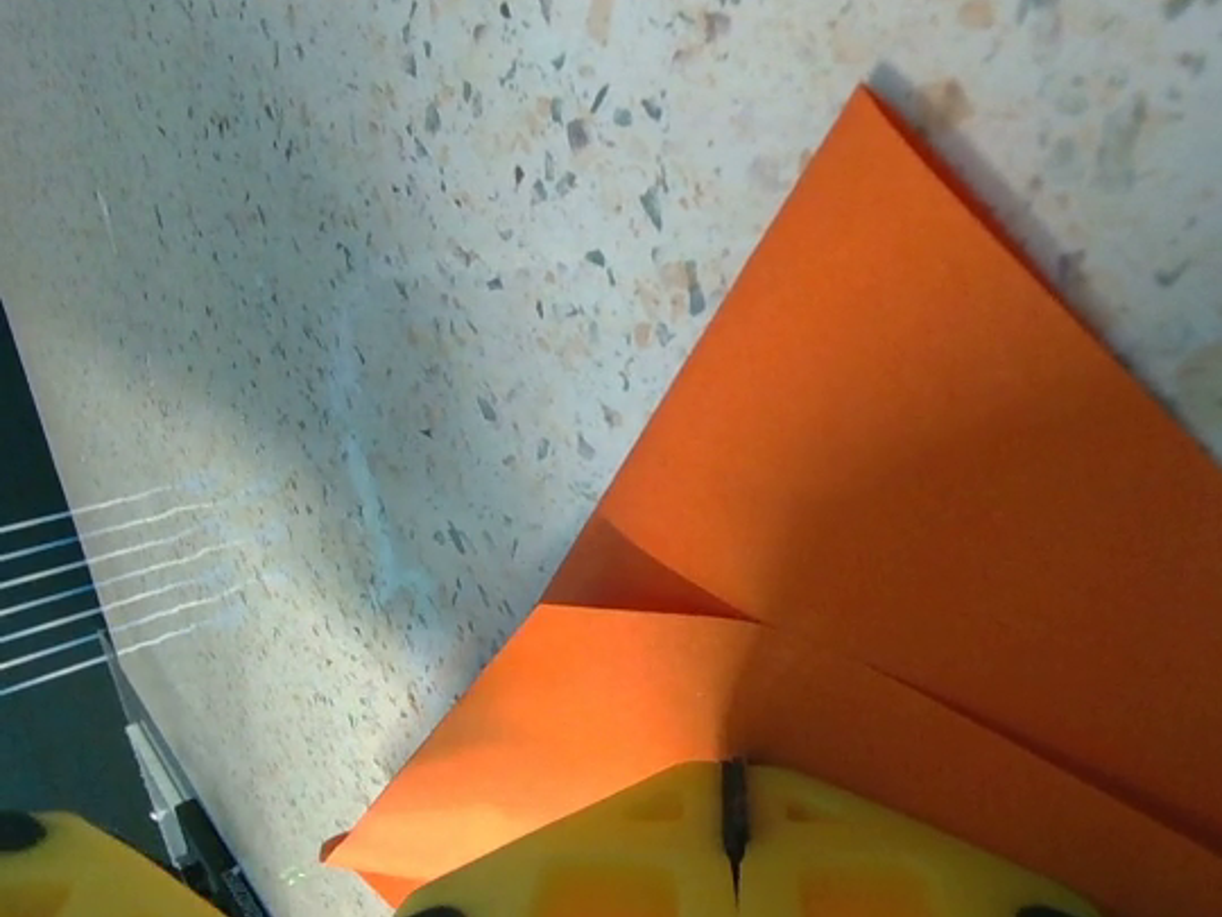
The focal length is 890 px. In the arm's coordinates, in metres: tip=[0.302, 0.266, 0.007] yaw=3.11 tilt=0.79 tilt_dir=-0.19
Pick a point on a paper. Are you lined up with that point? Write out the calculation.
Paper: pixel (974, 496)
Going straight down, the gripper lands at: (754, 802)
Gap right in the image ≈ 0.024 m
Gap up in the image ≈ 0.042 m
Image right, in the arm's axes = (cos(yaw), sin(yaw)) = (cos(3.11), sin(3.11)) = (-1.000, 0.032)
Image up, in the arm's axes = (-sin(yaw), cos(yaw)) = (-0.032, -1.000)
Move = gap right · image right + gap up · image up = 0.024 · (-1.000, 0.032) + 0.042 · (-0.032, -1.000) = (-0.025, -0.041) m
Goal = tip + move = (0.302, 0.266) + (-0.025, -0.041) = (0.277, 0.225) m
Distance to move = √((-0.025)² + (-0.041)²) = 0.048 m
Lined up (within 0.02 m)? 0.048 ≥ 0.02, so no
